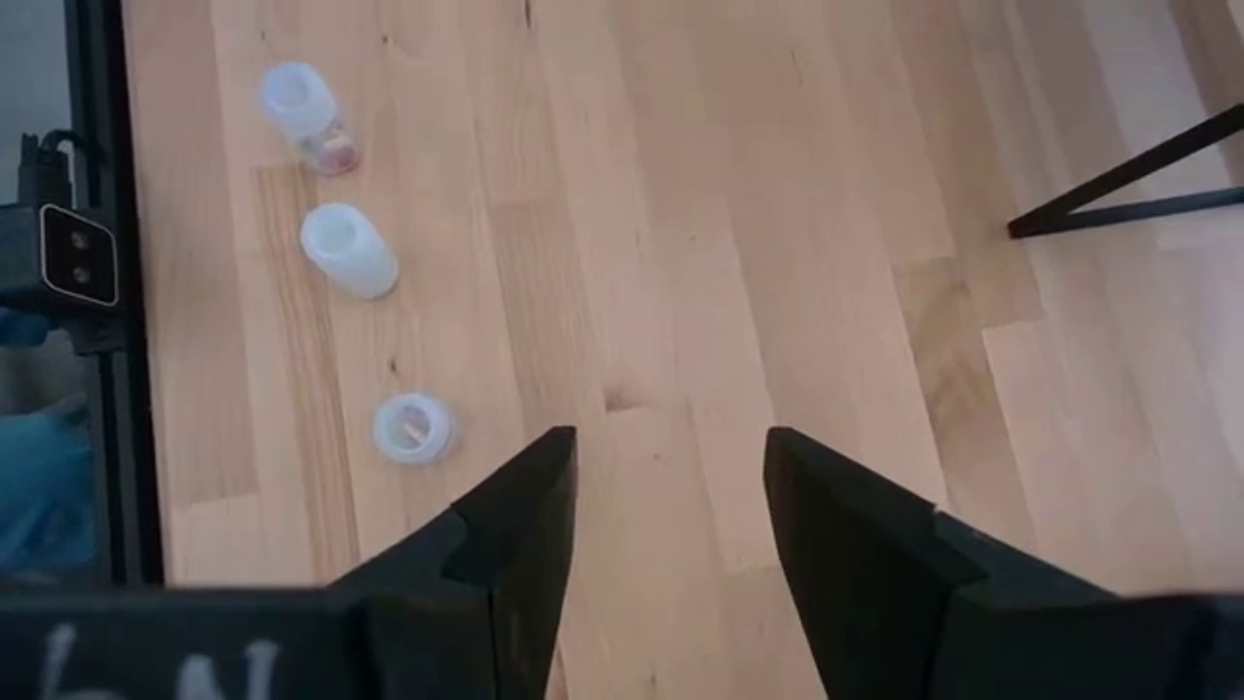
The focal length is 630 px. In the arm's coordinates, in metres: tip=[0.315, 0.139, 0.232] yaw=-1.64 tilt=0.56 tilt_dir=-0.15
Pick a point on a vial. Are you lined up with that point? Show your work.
Vial: pixel (296, 98)
Spot straight below the gripper: (615, 471)
Gap right in the image ≈ -0.161 m
Gap up in the image ≈ 0.175 m
Image right, in the arm's axes = (cos(yaw), sin(yaw)) = (cos(-1.64), sin(-1.64)) = (-0.069, -0.998)
Image up, in the arm's axes = (-sin(yaw), cos(yaw)) = (0.998, -0.069)
Move = gap right × image right + gap up × image up = -0.161 × (-0.069, -0.998) + 0.175 × (0.998, -0.069) = (0.186, 0.149) m
New position = tip + move = (0.315, 0.139) + (0.186, 0.149) = (0.501, 0.288) m
Length of the move = √(0.186² + 0.149²) = 0.238 m
Lined up (within 0.02 m)? 0.238 ≥ 0.02, so no
